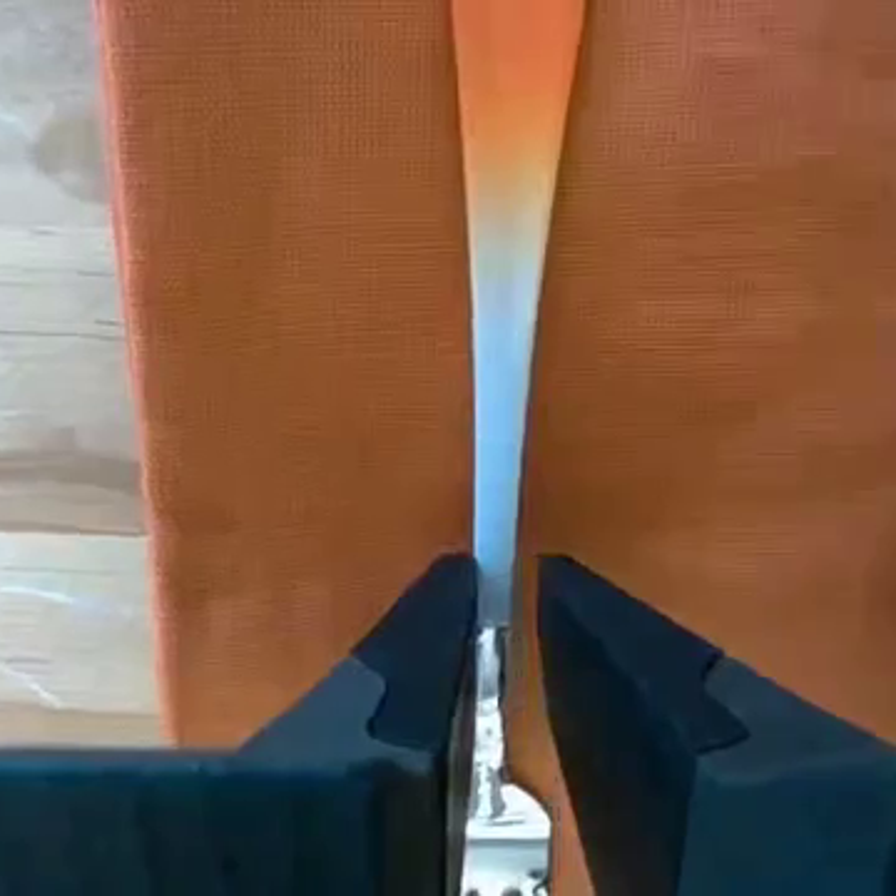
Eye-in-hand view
As viewed by the camera, the gripper fingers sit, relative to the napkin at pixel (x=317, y=374), on the right.
If the napkin at pixel (x=317, y=374) were picked up and set down at the orange handle at pixel (x=513, y=150), it would have traveled across the image to the right.
The way the orange handle at pixel (x=513, y=150) must go, vertically in the frame, to land at the napkin at pixel (x=317, y=374) is down.
